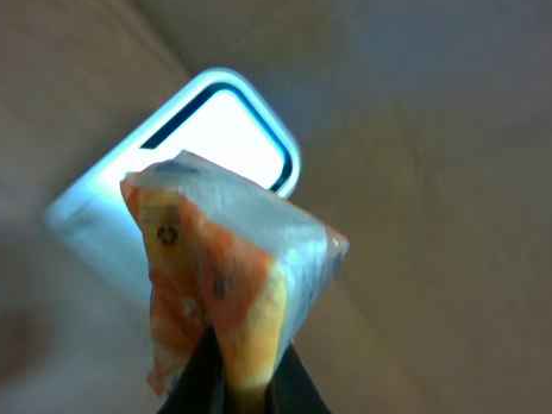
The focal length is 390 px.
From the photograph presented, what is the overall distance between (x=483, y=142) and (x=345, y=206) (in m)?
0.128

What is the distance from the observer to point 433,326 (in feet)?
1.319

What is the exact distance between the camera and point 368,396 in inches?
14.15

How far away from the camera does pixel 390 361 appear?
39.0cm

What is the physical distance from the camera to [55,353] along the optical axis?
21.1 cm

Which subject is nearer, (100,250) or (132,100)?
(100,250)

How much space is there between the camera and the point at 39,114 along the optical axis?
234 millimetres

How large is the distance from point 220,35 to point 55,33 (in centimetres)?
11.9

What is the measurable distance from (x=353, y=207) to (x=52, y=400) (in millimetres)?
264

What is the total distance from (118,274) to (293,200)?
0.189 meters

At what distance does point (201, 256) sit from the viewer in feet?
0.251

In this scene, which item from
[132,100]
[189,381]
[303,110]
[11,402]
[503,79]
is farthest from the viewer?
[303,110]

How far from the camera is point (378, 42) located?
248 millimetres

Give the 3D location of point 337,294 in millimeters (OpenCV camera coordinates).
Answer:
(57, 81, 364)

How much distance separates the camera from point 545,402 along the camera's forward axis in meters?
0.391

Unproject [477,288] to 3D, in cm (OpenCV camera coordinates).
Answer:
(17.1, 7.0, 33.9)

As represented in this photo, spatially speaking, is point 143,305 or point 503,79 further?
point 143,305

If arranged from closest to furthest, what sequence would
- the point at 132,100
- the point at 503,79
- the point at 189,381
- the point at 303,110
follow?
the point at 189,381 → the point at 503,79 → the point at 132,100 → the point at 303,110

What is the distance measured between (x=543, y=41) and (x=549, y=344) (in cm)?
26.0

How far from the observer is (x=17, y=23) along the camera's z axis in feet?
0.779

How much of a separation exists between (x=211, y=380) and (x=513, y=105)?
24.2cm

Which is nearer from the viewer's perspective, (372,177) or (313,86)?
(313,86)

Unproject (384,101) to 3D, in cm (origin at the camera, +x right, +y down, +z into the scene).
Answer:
(7.5, -7.3, 27.1)
